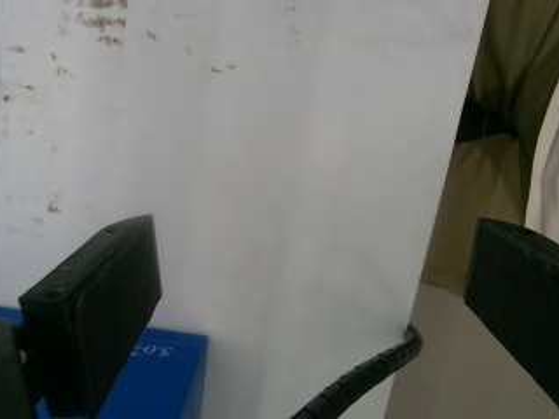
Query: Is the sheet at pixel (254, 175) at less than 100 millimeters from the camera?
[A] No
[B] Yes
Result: [A] No
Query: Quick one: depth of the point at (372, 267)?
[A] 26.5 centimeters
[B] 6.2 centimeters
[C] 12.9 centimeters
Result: [A] 26.5 centimeters
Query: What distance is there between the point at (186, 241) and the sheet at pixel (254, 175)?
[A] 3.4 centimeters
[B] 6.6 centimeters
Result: [B] 6.6 centimeters
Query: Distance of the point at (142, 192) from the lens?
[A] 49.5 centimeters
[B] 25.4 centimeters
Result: [B] 25.4 centimeters
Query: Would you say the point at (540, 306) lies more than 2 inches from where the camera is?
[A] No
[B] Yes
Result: [B] Yes
